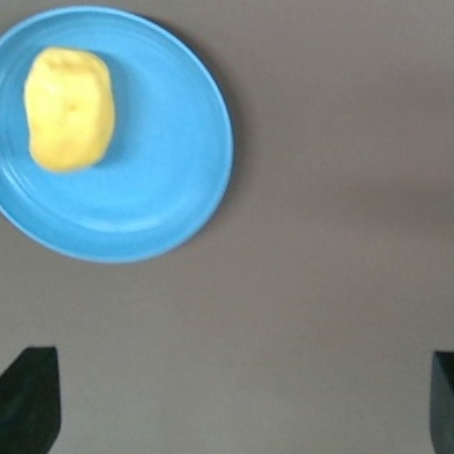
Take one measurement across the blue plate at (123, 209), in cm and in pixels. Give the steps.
Physical size: about 19.9 cm
Edges: (99, 7), (99, 262)
Size in the image = 262 - 7 = 255 px
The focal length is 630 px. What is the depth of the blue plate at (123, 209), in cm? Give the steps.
Depth = focal length * physical size / size in the image = 630 * 19.9 / 255 = 49.2 cm
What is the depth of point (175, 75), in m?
0.470
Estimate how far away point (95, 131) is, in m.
0.442
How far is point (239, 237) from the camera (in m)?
0.511
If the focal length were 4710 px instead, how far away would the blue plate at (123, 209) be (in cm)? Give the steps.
Depth = focal length * physical size / size in the image = 4710 * 19.9 / 255 = 367.6 cm
